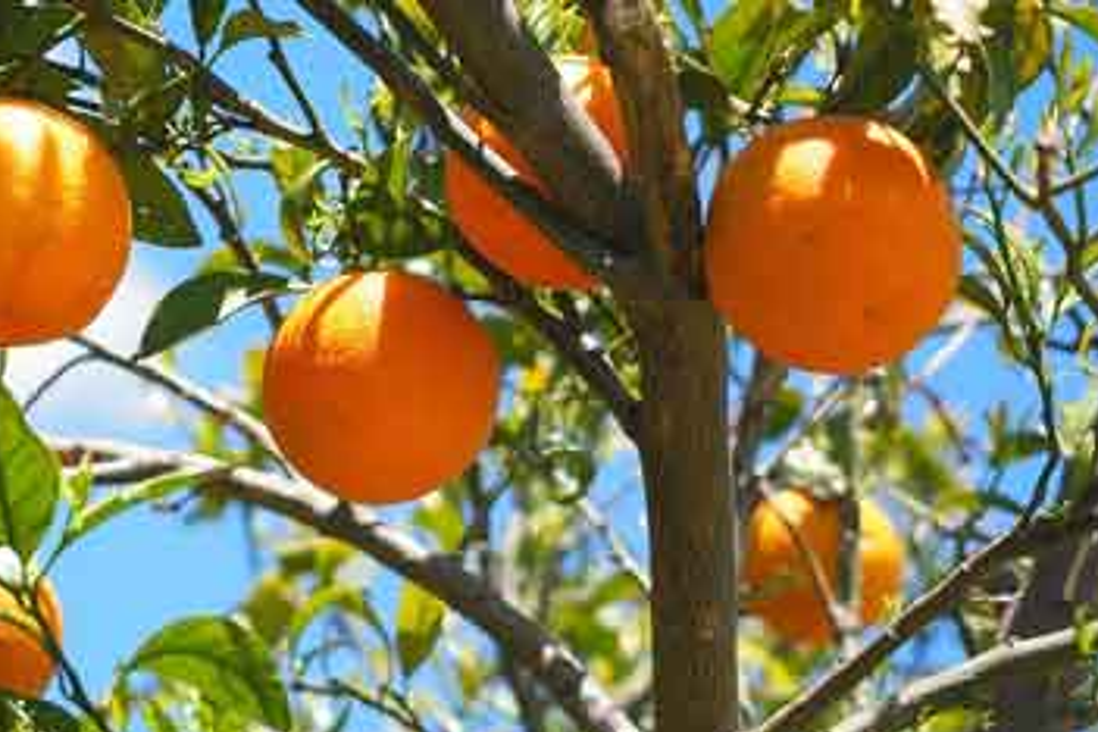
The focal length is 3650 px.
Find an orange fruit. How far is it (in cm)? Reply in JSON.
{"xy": [4, 223], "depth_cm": 104.9}
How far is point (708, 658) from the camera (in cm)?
117.7
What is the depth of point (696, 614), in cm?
116.3
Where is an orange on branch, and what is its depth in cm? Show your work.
Location: (833, 245)
Endpoints: (764, 132), (902, 355)
Apparent span = √((902 - 764)² + (355 - 132)²) = 262 px
Physical span ≈ 7.6 cm
Depth = focal length · physical span / apparent span = 3650 · 7.6 / 262 = 105.9 cm
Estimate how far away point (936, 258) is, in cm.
107.1
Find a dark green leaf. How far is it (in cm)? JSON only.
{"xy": [1, 464], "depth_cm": 109.4}
